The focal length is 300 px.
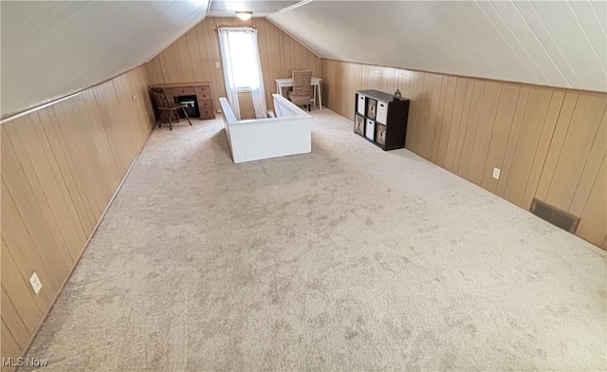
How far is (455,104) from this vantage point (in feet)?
11.2

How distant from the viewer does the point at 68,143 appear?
8.06ft

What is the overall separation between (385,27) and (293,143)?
1.84m

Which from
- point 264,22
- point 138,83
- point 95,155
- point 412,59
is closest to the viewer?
point 95,155

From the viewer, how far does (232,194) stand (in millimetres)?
3293

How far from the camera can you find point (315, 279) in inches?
81.0

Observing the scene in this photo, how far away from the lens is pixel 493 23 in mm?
2211

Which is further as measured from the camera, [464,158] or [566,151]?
[464,158]

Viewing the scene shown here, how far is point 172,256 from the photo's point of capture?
7.64ft

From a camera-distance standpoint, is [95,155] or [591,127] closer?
[591,127]

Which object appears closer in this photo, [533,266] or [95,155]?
[533,266]

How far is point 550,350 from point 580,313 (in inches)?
16.2

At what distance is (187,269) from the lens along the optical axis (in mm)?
2193

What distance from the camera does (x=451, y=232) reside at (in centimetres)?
249

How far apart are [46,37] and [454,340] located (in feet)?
8.23

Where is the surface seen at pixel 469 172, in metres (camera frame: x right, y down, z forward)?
(1.89, -0.16, 3.36)

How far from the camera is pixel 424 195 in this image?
3.11 m

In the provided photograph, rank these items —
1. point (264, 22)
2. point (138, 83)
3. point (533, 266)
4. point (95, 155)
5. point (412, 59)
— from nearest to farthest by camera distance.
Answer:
point (533, 266) < point (95, 155) < point (412, 59) < point (138, 83) < point (264, 22)

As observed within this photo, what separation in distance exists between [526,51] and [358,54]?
10.3 ft

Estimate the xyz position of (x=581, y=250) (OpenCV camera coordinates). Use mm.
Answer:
(2096, 482, 2234)

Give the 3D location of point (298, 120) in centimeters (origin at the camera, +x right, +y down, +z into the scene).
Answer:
(-7, -90, 413)

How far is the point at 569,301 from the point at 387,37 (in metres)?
3.18

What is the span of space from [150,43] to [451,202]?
3.97 meters
